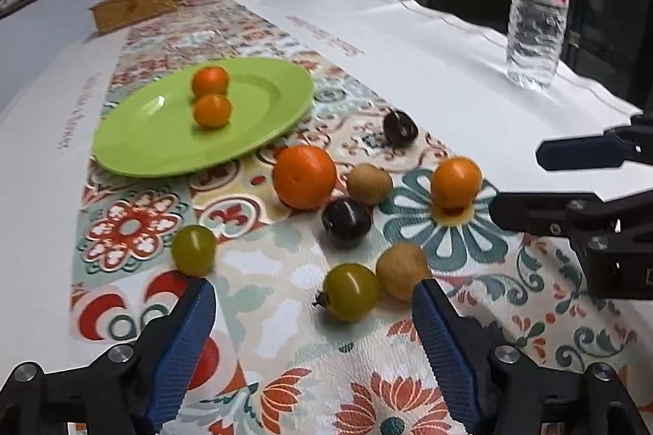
**Give me the width of the green tomato seen at (351, 291), please. Use mm. No need to be exact. Spell it out.**
twenty-six millimetres

**what is distance between the small round yellow-green tomato seen at (193, 244) and the patterned floral table runner seen at (315, 432)
Use mm. No need to be exact. Spell it out.**
one hundred fifteen millimetres

**Of the two, the wicker box seen at (151, 0) and the green plate, which is closest to the camera?**
the green plate

**checking depth order, the green tomato seen at (351, 291) or the small round yellow-green tomato seen at (193, 244) nearer the camera?**
the green tomato

